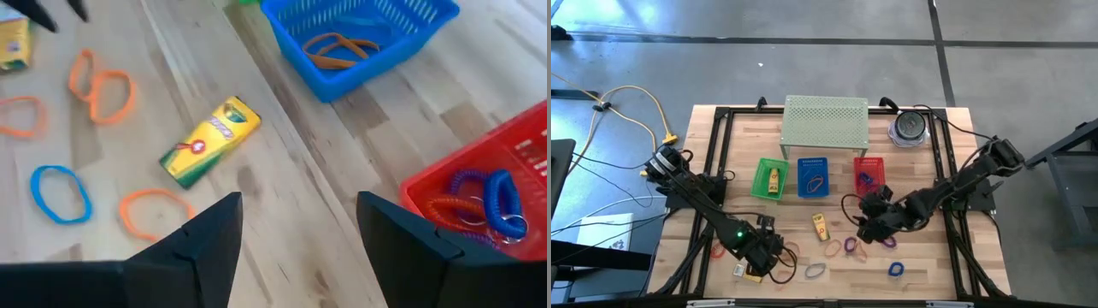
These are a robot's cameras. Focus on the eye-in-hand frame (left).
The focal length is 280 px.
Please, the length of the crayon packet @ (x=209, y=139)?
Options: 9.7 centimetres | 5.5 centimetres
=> 9.7 centimetres
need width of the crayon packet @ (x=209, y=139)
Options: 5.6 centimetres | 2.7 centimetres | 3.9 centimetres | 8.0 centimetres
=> 3.9 centimetres
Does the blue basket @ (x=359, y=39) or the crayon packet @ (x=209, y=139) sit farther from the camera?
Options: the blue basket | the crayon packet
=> the blue basket
